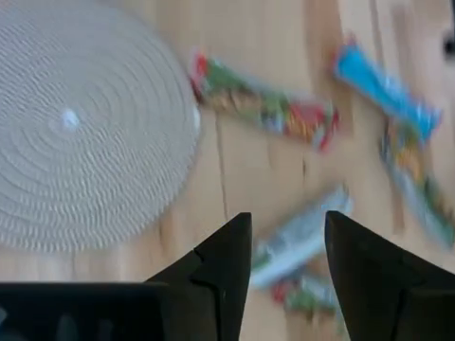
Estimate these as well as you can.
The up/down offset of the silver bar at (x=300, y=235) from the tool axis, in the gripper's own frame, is 79 millimetres down.
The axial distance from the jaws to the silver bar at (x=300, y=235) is 124 millimetres.
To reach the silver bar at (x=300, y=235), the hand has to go right.
